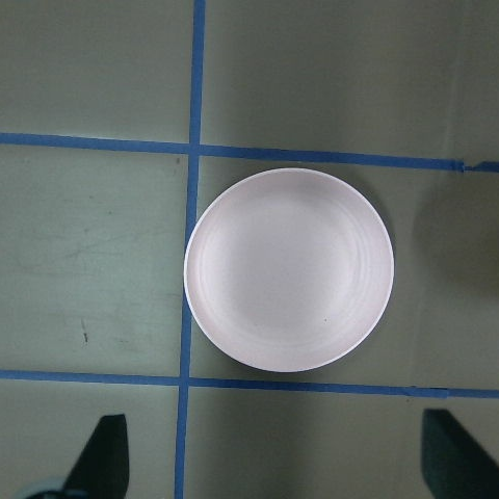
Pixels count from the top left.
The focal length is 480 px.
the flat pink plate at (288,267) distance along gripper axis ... 0.32 metres
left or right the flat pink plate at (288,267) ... right
